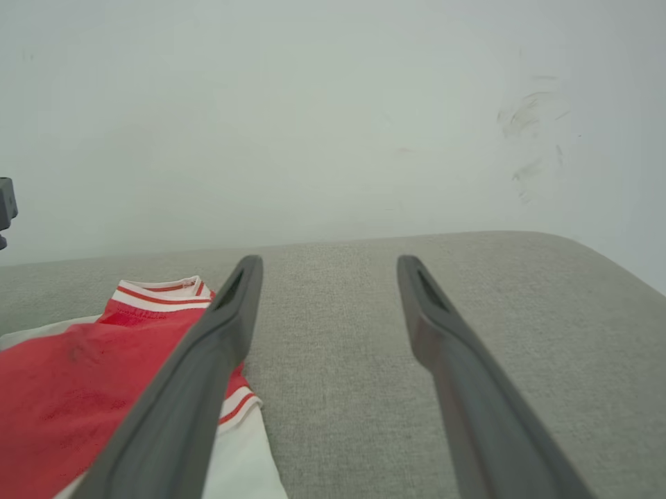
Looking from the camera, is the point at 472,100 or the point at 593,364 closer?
the point at 593,364

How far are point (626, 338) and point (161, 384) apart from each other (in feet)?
1.065

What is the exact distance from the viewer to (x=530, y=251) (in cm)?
38.2

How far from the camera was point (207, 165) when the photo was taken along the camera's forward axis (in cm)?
54.4

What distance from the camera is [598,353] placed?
0.793 ft

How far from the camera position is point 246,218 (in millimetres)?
590

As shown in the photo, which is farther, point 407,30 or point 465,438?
point 407,30

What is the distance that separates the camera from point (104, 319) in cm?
24.3

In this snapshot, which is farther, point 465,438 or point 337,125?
point 337,125

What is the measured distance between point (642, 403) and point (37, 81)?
77.5cm

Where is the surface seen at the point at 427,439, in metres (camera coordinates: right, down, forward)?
(0.053, 0.107, 0.190)

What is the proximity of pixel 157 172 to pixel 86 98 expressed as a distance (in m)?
0.144

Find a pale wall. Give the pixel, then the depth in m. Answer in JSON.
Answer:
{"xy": [300, 103], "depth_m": 0.509}

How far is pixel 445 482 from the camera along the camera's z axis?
17.0 cm

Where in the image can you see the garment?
(42, 409)

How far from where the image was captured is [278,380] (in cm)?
22.6

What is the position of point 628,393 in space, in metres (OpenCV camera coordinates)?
(0.190, 0.093, 0.212)

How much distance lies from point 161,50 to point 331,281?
0.424 m

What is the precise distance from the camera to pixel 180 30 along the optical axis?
0.458 metres
